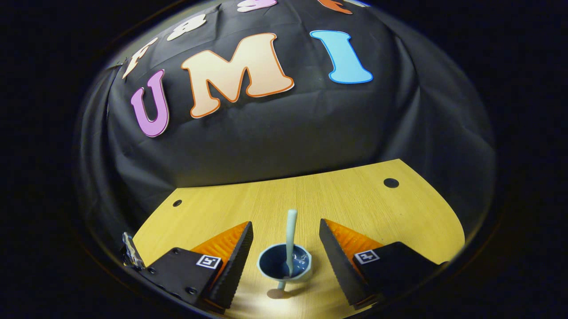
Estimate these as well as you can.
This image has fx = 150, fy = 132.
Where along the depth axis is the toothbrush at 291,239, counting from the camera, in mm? 176 mm
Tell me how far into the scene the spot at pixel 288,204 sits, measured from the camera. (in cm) 39.8 cm
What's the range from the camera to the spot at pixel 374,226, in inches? 9.7 in
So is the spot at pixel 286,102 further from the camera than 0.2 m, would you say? yes
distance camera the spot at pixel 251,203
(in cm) 43.6 cm
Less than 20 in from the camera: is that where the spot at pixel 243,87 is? yes
